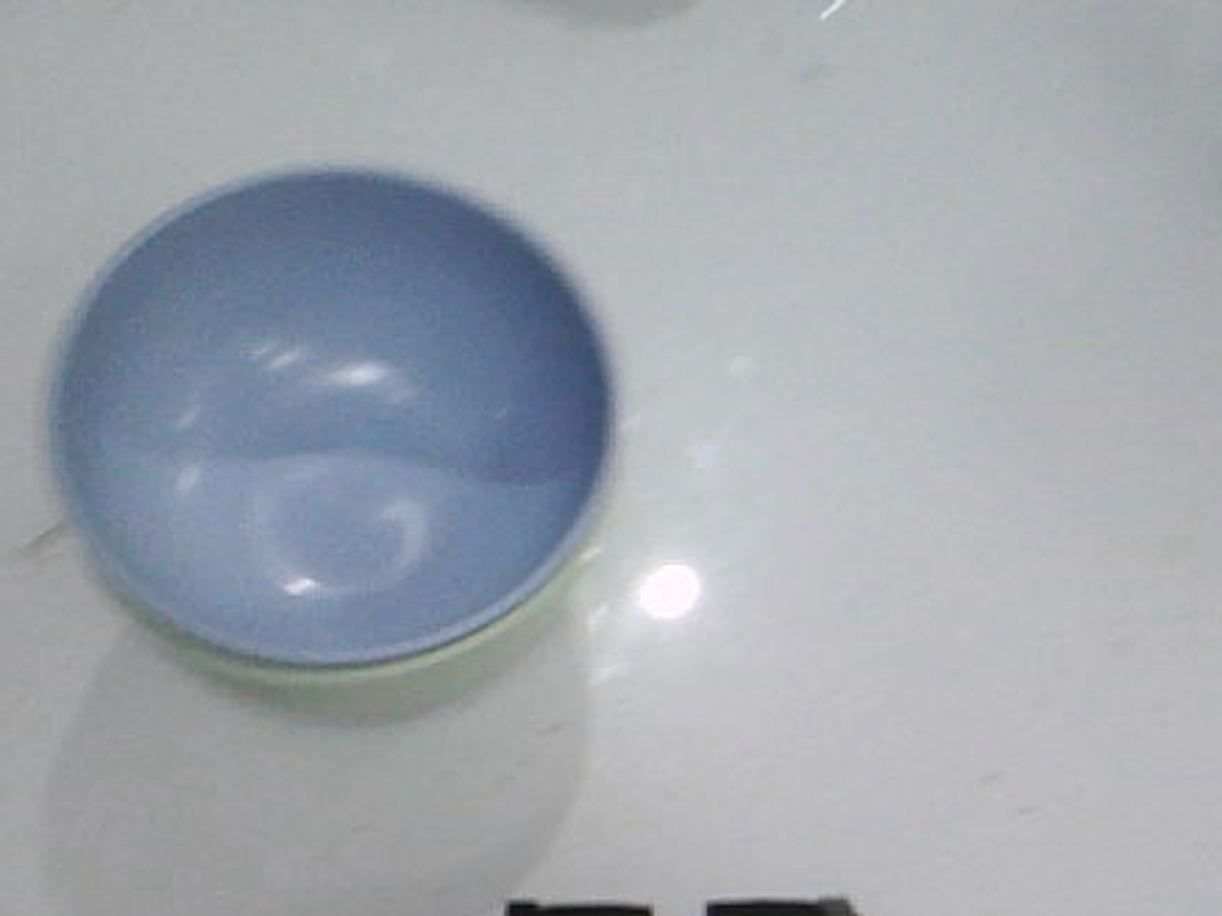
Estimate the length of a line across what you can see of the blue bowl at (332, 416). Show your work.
Physical size ≈ 13.3 cm
Edge pixels: (51, 420), (608, 420)
Apparent size = 608 - 51 = 557 px
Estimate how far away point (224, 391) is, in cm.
37.4
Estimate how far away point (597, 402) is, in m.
0.355
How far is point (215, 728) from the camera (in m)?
0.370
